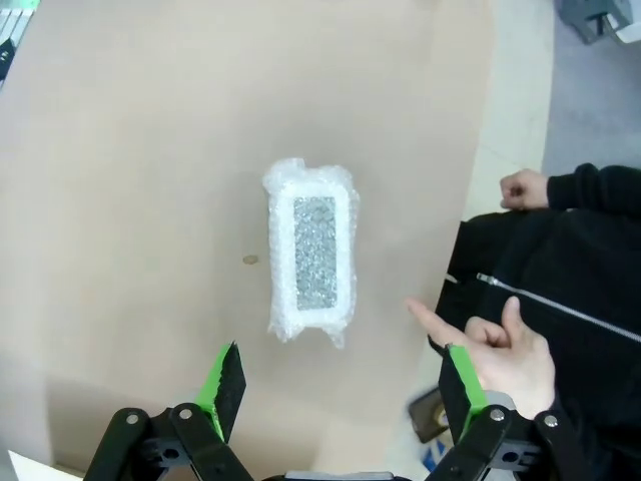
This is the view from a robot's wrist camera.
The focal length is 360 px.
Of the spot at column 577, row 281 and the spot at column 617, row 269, the spot at column 577, row 281 is lower.
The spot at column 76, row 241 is 0 cm above the table.
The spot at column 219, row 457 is 31 cm above the table.
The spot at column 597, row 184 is 7 cm above the table.
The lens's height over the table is 38 cm.
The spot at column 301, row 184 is 5 cm above the table.
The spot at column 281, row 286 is 5 cm above the table.
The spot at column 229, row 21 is 0 cm above the table.
